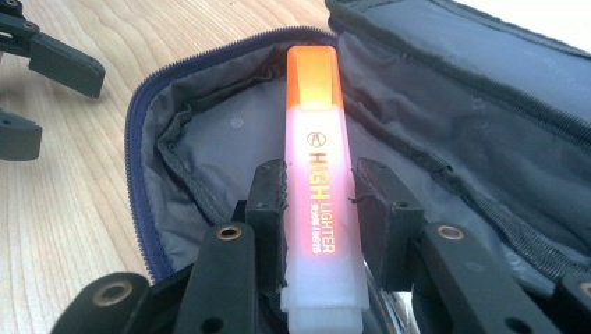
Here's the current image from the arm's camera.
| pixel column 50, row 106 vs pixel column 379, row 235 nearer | pixel column 379, row 235 |
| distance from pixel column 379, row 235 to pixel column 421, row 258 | 1.1cm |
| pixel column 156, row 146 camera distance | 14.3cm |
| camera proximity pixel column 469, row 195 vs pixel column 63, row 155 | pixel column 469, row 195 |
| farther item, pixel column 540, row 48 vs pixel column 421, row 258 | pixel column 540, row 48 |
